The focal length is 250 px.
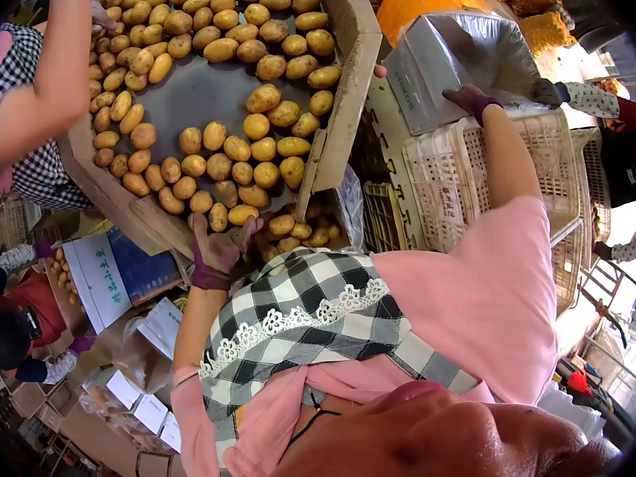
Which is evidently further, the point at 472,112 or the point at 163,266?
the point at 163,266

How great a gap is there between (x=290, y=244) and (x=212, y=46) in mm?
473

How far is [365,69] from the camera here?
300mm

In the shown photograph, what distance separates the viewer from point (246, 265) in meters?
0.667

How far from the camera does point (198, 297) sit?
354 mm

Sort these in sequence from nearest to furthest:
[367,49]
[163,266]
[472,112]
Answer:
[367,49], [472,112], [163,266]

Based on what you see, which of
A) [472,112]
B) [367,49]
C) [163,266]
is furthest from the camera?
[163,266]

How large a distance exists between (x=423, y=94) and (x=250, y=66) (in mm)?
395

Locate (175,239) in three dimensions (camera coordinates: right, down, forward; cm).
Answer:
(-24.8, 0.1, 37.7)

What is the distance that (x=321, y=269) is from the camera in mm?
265

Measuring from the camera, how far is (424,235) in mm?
715

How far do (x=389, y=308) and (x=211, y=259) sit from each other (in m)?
0.294

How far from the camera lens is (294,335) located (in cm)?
20.6

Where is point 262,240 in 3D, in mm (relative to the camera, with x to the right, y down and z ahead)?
(-139, 6, 608)

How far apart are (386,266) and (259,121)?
31.0cm

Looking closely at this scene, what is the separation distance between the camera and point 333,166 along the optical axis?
35.6cm

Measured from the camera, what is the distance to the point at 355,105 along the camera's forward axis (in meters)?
0.321

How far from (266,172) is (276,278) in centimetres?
21.0

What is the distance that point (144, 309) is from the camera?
41.05 inches

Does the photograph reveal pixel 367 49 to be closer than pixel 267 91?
Yes

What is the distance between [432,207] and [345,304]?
0.517 metres

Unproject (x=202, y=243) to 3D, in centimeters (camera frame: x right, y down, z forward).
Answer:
(-19.1, 0.8, 37.8)
